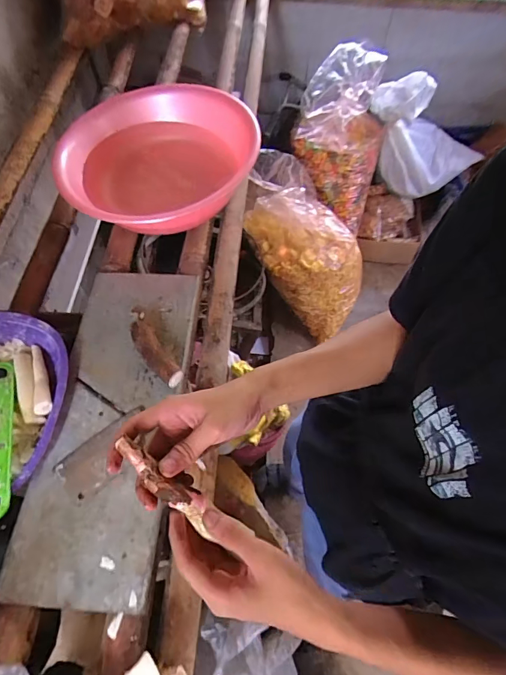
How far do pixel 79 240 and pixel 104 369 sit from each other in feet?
3.43

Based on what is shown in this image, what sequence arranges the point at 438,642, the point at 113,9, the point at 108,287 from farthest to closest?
1. the point at 113,9
2. the point at 108,287
3. the point at 438,642

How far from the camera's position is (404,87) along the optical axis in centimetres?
143.2

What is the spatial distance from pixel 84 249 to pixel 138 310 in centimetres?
99.0

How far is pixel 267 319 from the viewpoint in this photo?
1.74 metres

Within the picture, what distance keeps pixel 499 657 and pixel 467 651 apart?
0.03m

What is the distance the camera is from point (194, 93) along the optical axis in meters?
0.89

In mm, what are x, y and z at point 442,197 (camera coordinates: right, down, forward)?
(889, -658, 1839)

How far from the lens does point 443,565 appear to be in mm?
327

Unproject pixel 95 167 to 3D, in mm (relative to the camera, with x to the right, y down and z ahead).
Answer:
(-353, -382, 875)

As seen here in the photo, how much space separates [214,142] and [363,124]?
846mm

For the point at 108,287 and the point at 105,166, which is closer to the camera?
the point at 108,287

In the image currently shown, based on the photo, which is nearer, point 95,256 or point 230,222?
point 230,222

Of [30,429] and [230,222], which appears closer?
[30,429]

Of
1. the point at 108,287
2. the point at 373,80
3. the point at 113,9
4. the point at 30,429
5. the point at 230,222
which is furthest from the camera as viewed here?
the point at 373,80

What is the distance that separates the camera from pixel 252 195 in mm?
1457

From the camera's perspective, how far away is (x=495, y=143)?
195.4cm

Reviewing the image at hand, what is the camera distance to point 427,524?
334 mm

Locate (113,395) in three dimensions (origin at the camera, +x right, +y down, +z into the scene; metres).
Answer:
(-0.230, 0.095, 0.652)

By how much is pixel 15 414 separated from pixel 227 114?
822mm

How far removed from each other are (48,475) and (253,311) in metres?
0.94

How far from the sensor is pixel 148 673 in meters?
0.45

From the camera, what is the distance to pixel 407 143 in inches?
65.71
